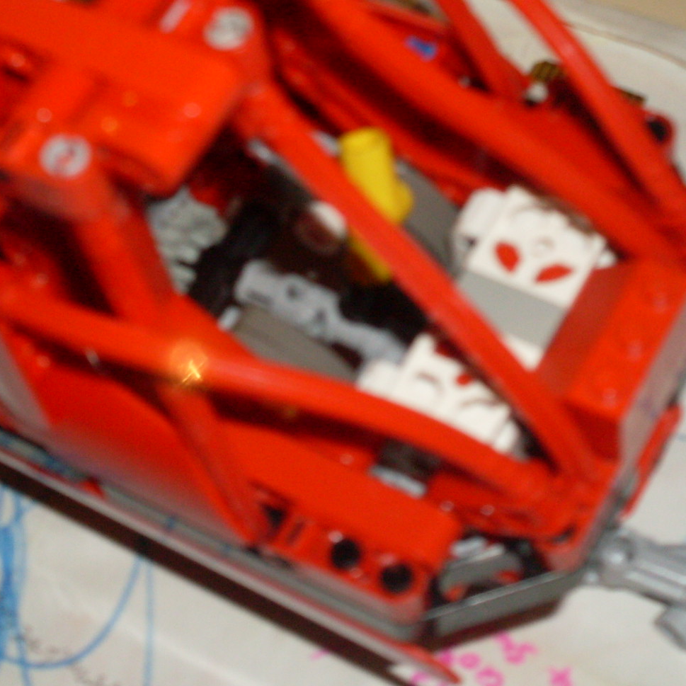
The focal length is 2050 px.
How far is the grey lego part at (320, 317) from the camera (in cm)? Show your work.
Opposite edges: (239, 275), (404, 353)
Physical span ≈ 2.7 cm
Span in pixels = √((404 − 239)² + (353 − 275)²) = 183 px
Distance = focal length × physical span ÷ span in pixels = 2050 × 2.7 ÷ 183 = 30.2 cm
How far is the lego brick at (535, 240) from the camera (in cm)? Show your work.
Opposite edges: (471, 194), (609, 263)
Physical span ≈ 2.3 cm
Span in pixels = √((609 − 471)² + (263 − 194)²) = 154 px
Distance = focal length × physical span ÷ span in pixels = 2050 × 2.3 ÷ 154 = 30.6 cm
